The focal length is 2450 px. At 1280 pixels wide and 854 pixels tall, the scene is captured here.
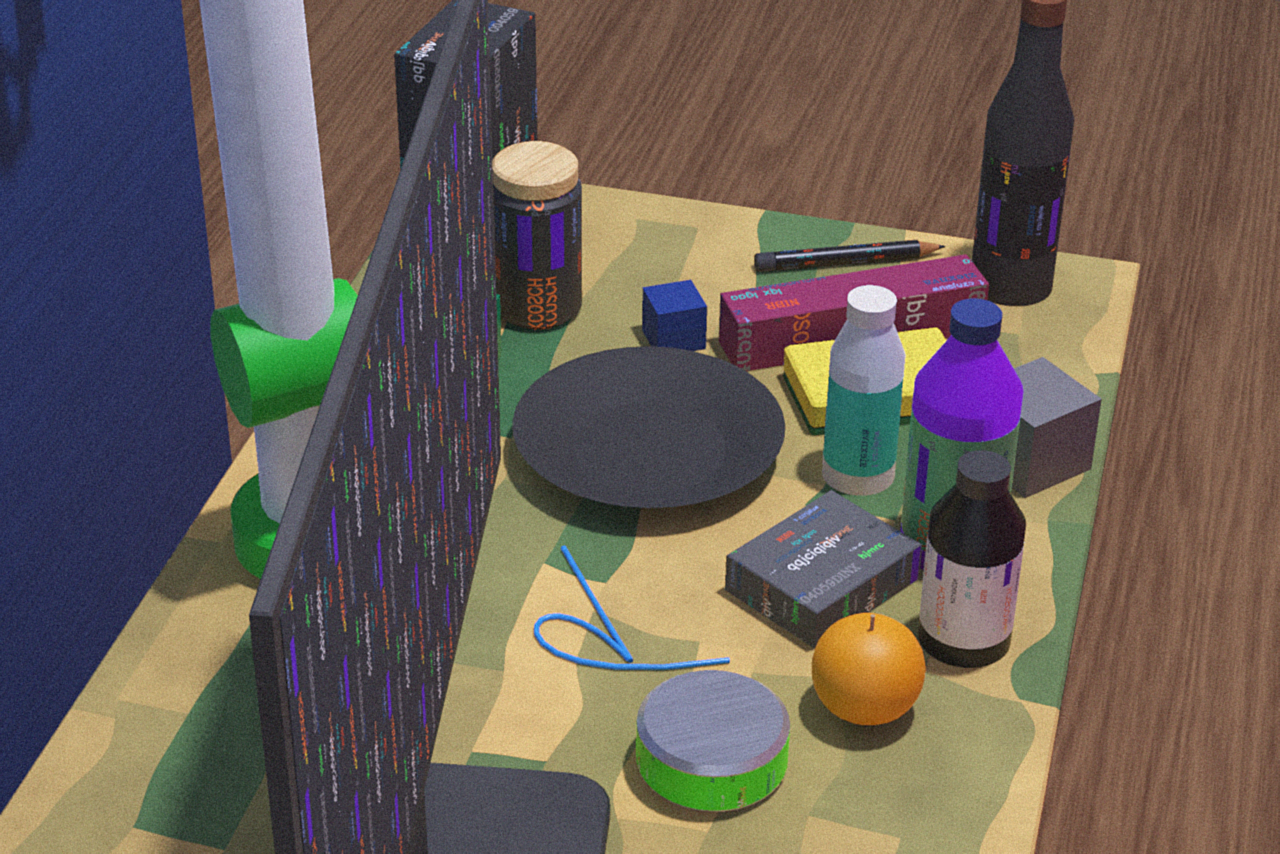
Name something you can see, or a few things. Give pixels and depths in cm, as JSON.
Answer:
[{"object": "bottle", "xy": [959, 411], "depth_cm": 143.9}, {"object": "block", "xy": [1053, 428], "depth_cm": 155.4}]

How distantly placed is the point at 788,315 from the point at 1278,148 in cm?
193.7

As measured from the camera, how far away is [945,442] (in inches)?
57.23

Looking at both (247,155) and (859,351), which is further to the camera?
(859,351)

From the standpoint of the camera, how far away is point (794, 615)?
145.5 centimetres

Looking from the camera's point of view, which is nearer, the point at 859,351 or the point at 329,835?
the point at 329,835

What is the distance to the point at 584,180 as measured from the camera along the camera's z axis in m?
3.32

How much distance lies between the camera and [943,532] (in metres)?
1.40

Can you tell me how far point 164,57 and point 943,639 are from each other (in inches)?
32.10

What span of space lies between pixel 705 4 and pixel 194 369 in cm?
186.8

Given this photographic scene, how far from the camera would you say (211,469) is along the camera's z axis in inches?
83.44

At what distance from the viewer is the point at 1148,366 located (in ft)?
9.77

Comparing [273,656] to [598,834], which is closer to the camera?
[273,656]

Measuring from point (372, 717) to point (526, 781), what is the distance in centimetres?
32.9

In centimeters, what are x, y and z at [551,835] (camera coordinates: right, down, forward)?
(-4.7, 21.9, 131.6)

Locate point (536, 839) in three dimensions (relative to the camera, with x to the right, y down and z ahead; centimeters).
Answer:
(-5.5, 22.1, 131.4)

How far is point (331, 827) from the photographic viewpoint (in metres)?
0.95

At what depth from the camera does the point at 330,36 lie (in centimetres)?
365.3
